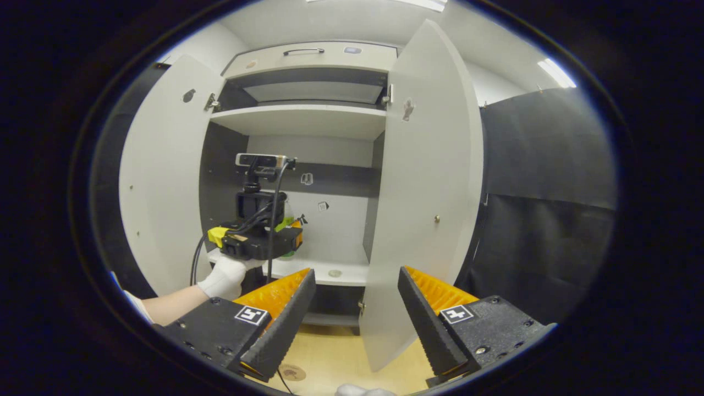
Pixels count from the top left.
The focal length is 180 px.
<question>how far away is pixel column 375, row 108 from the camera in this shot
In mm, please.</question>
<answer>roughly 583 mm</answer>
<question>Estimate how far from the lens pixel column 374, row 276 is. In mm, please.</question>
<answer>roughly 364 mm</answer>
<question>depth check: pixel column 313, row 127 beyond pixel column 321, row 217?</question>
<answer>no</answer>
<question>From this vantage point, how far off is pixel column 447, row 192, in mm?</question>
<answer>roughly 147 mm</answer>
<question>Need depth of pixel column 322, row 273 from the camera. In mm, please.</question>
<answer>roughly 442 mm</answer>
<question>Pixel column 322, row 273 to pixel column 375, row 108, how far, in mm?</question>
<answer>roughly 665 mm</answer>
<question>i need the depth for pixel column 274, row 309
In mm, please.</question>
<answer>roughly 79 mm</answer>
